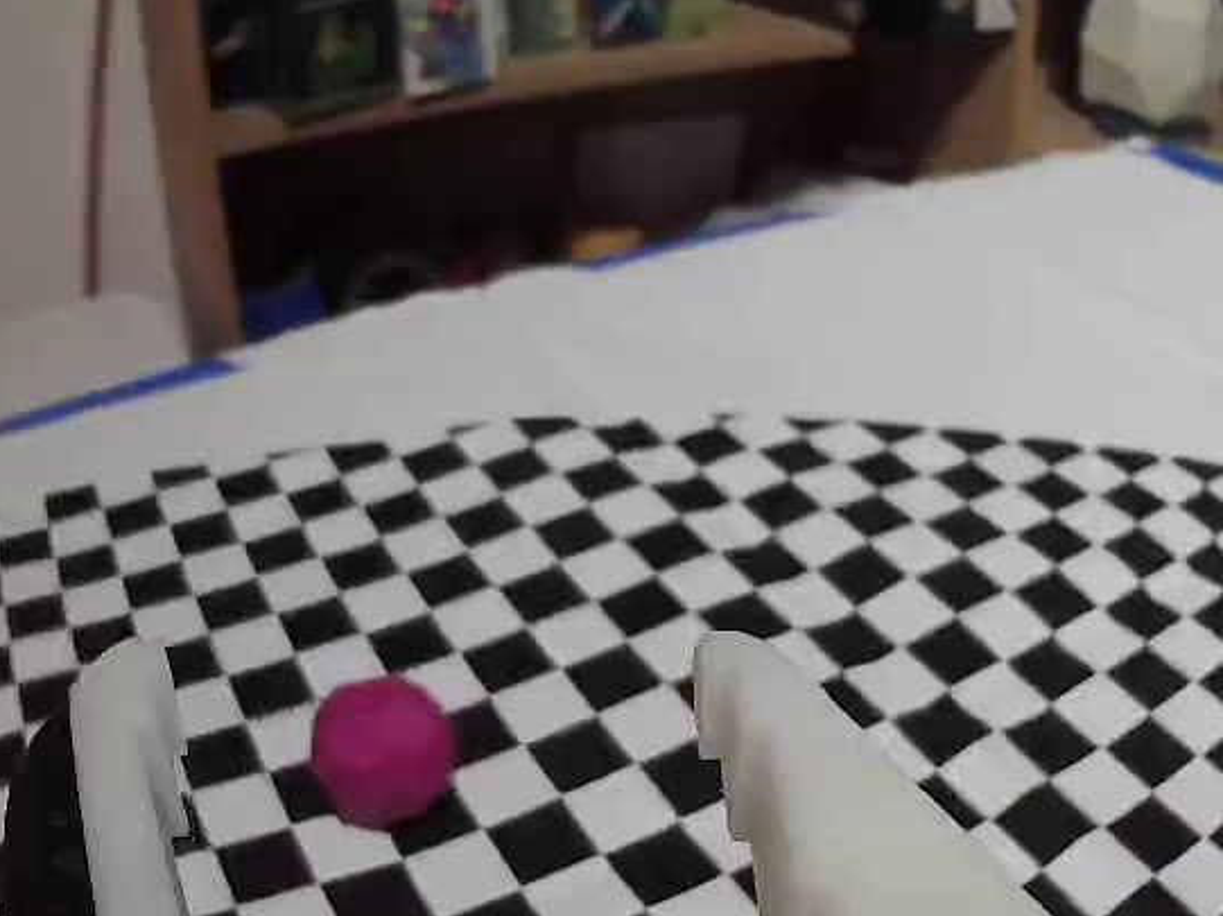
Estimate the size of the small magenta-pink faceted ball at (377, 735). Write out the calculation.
Actual size ≈ 3.1 cm
Edge pixels: (360, 684), (405, 817)
Size in the image = sqrt((405 - 360)^2 + (817 - 684)^2) = 140 px
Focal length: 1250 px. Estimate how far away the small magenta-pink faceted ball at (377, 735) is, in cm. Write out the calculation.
Depth = focal length * actual size / size in the image = 1250 * 3.1 / 140 = 27.7 cm
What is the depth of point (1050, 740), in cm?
28.2
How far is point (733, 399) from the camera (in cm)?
42.9
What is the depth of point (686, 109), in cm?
130.2
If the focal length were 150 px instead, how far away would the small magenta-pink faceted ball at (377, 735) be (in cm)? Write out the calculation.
Depth = focal length * actual size / size in the image = 150 * 3.1 / 140 = 3.3 cm
